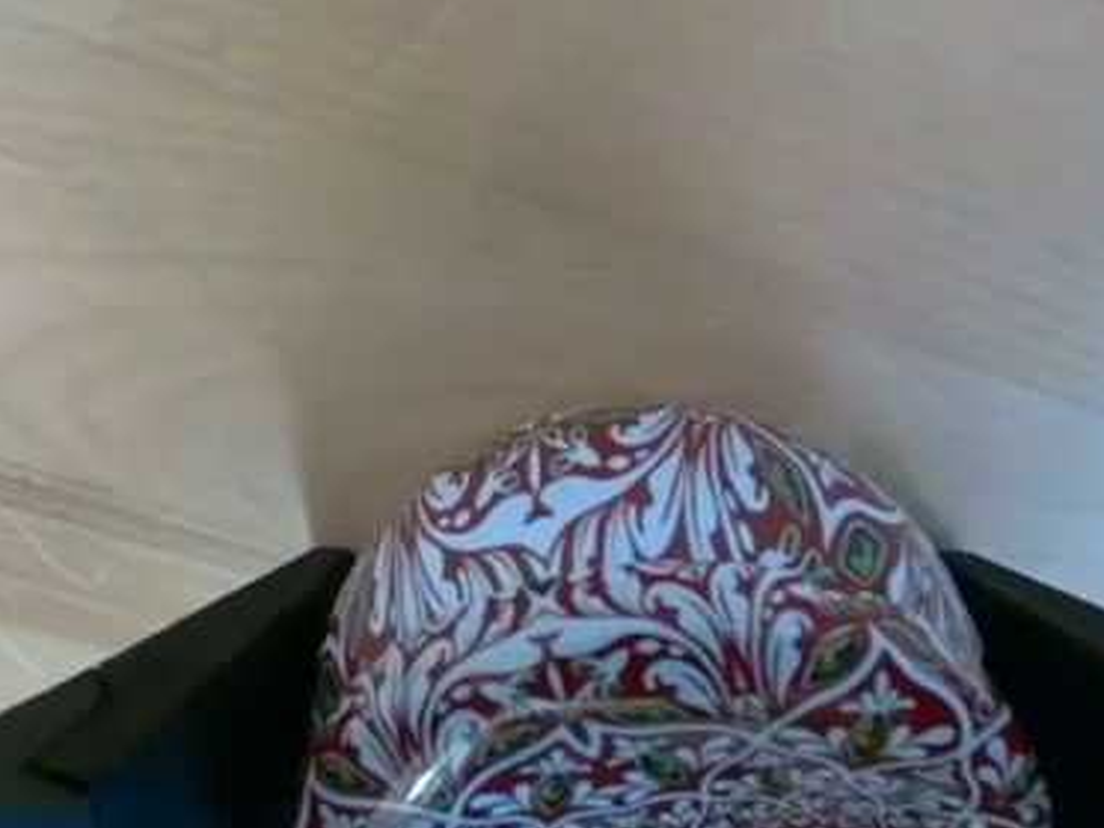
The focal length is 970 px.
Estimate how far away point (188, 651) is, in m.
0.08
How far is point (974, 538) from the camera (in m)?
0.10
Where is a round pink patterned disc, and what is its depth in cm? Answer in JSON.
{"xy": [672, 752], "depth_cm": 7.3}
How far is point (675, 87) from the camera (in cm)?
7.4
